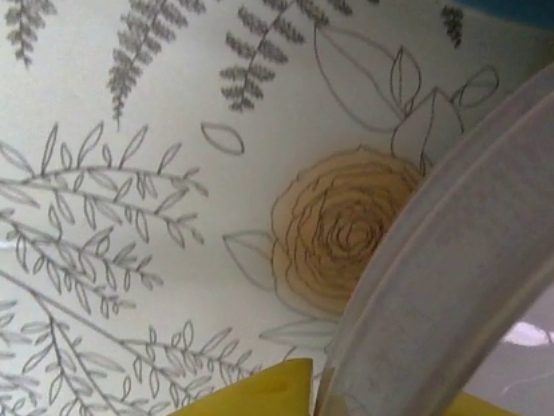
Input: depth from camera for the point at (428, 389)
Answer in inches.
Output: About 2.0 inches.
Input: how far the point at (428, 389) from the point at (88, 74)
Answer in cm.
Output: About 8.1 centimetres.
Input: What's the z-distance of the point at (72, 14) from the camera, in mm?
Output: About 96 millimetres.
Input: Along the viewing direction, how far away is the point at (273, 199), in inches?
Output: About 4.3 inches.
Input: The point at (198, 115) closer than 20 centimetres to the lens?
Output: Yes.
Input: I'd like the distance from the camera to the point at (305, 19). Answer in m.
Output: About 0.098 metres.
